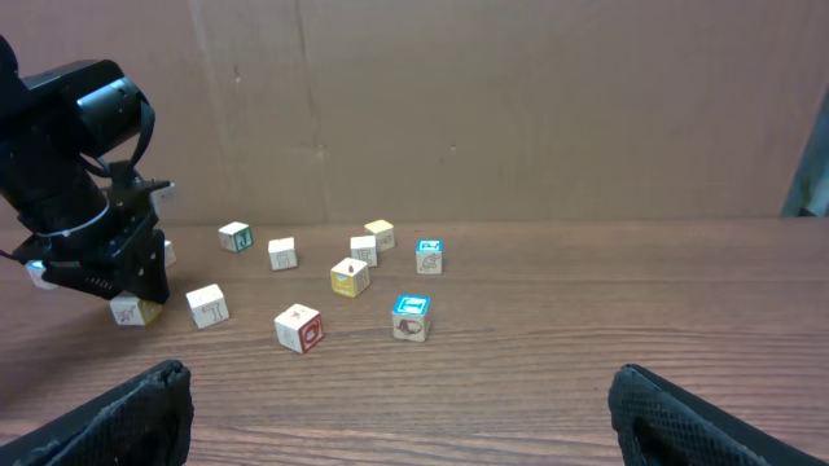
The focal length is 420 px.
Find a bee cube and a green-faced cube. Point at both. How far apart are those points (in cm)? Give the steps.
Bee cube: pixel (409, 312), depth ≈ 38.4 cm
Green-faced cube: pixel (235, 233), depth ≈ 56.7 cm
Gap in the image plane ≈ 24.7 cm
Depth gap = 56.7 - 38.4 = 18.3 cm
Total distance = √(gap in the image plane² + depth gap²) = √(24.7² + 18.3²) = 30.7 cm
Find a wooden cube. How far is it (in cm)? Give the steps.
Pixel: (298, 322)
Edges: (280, 342), (319, 313)
Size in pixels = √((319 - 280)² + (342 - 313)²) = 49 px
True size ≈ 4.6 cm
Distance = focal length × true size / size in pixels = 420 × 4.6 / 49 = 39.4 cm
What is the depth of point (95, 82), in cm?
33.8
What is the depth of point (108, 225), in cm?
36.6
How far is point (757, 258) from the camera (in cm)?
49.5
